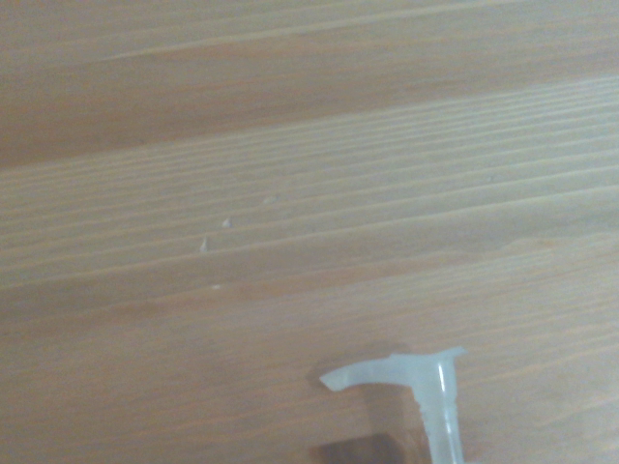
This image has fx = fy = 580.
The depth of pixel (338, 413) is 18.6 centimetres.
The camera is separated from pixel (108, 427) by 18.2 centimetres.
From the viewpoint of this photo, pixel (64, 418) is 18.3 centimetres away.
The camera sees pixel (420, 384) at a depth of 18.9 centimetres.
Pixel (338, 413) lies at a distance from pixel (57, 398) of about 8.8 centimetres.
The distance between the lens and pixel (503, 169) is 20.8 centimetres.
